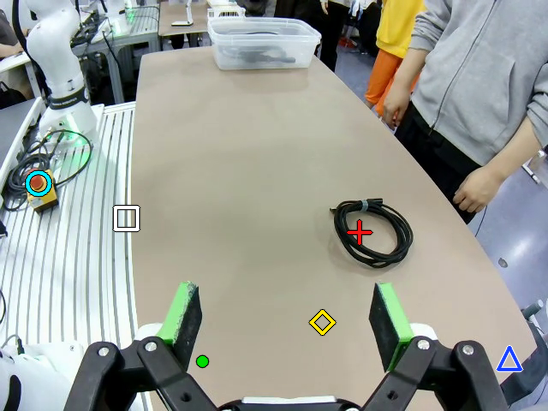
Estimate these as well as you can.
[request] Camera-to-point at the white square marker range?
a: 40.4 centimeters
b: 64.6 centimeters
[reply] b
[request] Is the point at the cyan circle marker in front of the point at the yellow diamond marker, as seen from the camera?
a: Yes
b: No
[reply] b
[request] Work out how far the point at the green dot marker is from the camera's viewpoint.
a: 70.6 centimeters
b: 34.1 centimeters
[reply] b
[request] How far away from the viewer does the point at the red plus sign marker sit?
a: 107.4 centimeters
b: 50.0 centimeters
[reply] b
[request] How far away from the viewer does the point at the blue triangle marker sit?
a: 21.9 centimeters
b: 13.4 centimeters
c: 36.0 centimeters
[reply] c
